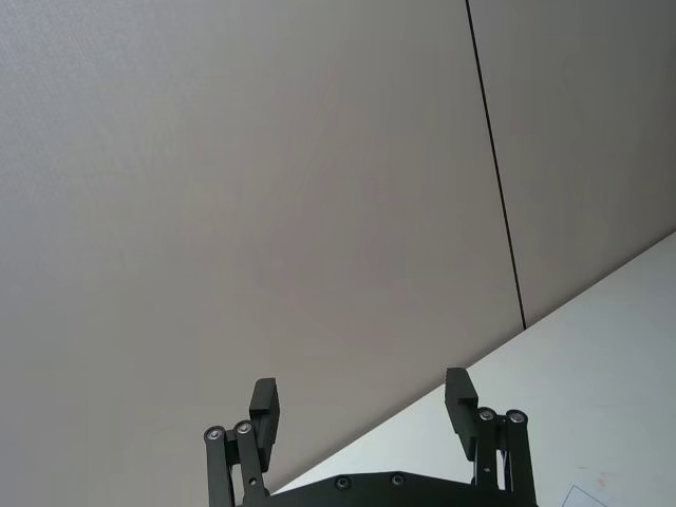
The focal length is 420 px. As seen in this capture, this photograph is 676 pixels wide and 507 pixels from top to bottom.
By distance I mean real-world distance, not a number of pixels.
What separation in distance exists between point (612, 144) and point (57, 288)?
0.635 meters

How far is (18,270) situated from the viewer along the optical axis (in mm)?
281

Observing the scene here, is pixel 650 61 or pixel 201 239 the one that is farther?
pixel 650 61

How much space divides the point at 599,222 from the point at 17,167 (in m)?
0.630

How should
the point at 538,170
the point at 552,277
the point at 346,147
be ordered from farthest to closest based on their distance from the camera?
the point at 552,277
the point at 538,170
the point at 346,147

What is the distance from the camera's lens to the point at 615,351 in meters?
0.440

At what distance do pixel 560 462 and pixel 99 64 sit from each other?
46.1 centimetres

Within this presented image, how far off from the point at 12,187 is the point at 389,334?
1.100ft

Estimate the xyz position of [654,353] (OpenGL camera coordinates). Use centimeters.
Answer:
(32.6, -11.0, -42.7)

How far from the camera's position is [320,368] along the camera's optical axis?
397mm

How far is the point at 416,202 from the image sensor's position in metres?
0.419

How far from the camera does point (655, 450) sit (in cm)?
33.0

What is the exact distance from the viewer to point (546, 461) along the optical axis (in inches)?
13.33

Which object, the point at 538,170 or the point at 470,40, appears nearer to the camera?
the point at 470,40

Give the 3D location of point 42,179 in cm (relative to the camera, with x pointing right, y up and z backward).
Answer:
(-20.2, 4.6, -28.0)

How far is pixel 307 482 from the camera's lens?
0.374 m

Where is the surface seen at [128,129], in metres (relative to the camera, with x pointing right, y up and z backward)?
(-0.152, 0.085, -0.298)

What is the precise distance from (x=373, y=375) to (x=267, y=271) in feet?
0.525

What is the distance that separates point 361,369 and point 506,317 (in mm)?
201

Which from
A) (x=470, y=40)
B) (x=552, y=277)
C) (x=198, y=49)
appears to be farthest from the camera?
(x=552, y=277)

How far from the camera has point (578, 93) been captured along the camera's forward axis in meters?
0.501

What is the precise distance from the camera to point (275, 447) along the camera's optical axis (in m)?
0.386

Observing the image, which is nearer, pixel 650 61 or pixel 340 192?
pixel 340 192
